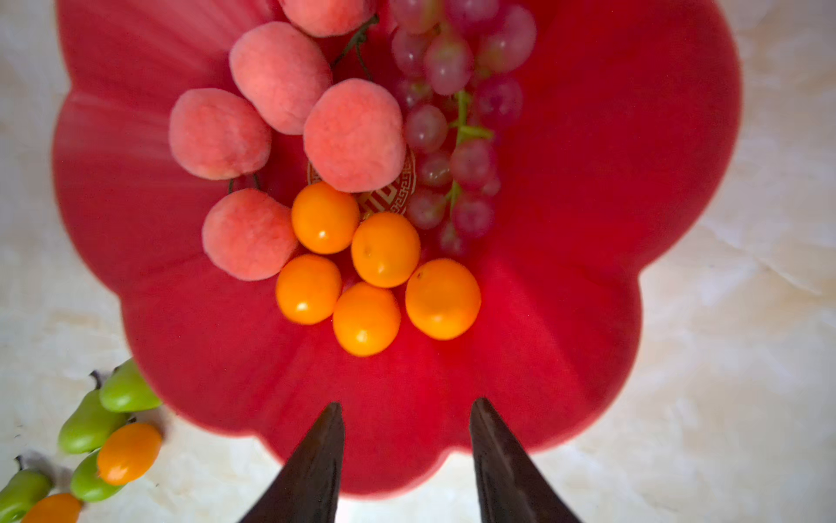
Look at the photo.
How far would my fingertips travel in a straight line to get to the fruit bowl at (588,227)? Roughly is fine.
9 centimeters.
